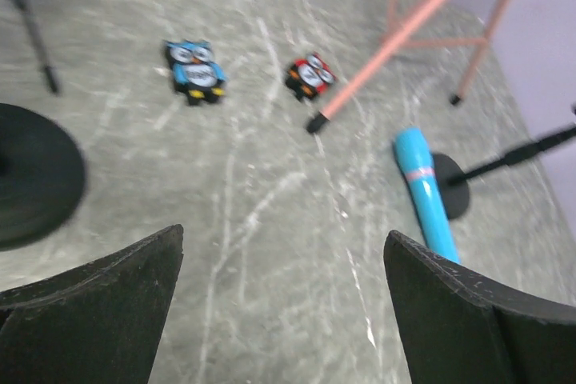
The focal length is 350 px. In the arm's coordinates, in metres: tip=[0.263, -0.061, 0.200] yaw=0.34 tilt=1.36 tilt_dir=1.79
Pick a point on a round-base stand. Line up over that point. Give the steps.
Round-base stand: pixel (14, 176)
Where the gripper would land: (183, 293)
Error right in the image ≈ -0.139 m
Error up in the image ≈ 0.069 m
Image right, in the arm's axes = (cos(yaw), sin(yaw)) = (cos(0.34), sin(0.34)) = (0.943, 0.333)
Image up, in the arm's axes = (-sin(yaw), cos(yaw)) = (-0.333, 0.943)
Move = error right × image right + error up × image up = -0.139 × (0.943, 0.333) + 0.069 × (-0.333, 0.943) = (-0.154, 0.019) m
Goal = tip + move = (0.263, -0.061) + (-0.154, 0.019) = (0.109, -0.042) m
Distance to move = √((-0.154)² + 0.019²) = 0.155 m
Lined up before moving (within 0.02 m)? 0.155 ≥ 0.02, so no
